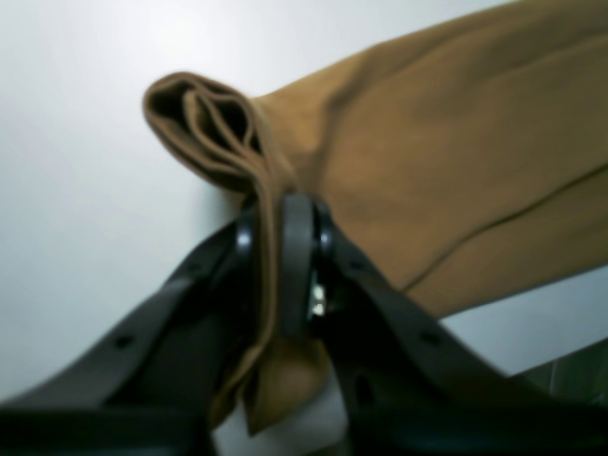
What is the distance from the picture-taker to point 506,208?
184mm

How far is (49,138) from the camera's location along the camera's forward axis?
163mm

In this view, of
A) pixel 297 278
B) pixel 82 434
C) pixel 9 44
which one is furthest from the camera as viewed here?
pixel 9 44

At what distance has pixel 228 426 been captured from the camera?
19.6cm

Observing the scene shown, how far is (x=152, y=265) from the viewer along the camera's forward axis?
0.18m

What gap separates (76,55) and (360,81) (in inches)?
5.43

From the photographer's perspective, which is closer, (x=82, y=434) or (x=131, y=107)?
(x=82, y=434)

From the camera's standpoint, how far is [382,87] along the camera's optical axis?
0.563 feet

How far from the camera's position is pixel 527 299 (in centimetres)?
21.7

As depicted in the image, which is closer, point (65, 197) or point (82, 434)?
point (82, 434)

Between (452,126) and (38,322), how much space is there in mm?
242

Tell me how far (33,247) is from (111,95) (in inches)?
3.49

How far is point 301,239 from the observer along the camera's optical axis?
0.316 ft

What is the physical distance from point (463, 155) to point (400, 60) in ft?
0.19

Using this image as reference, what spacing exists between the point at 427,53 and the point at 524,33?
5.3 centimetres

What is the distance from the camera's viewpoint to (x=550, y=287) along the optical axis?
0.716 feet

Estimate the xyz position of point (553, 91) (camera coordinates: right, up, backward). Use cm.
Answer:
(12.9, 7.1, -18.6)

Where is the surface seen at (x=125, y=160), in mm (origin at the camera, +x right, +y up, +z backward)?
(-92, 35, -171)

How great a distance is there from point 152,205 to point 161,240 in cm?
1.9

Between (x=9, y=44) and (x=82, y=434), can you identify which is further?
(x=9, y=44)

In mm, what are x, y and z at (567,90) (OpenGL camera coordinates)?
(137, 72, -187)

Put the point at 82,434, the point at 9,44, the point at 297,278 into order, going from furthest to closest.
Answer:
the point at 9,44, the point at 297,278, the point at 82,434

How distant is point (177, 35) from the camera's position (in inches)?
6.45
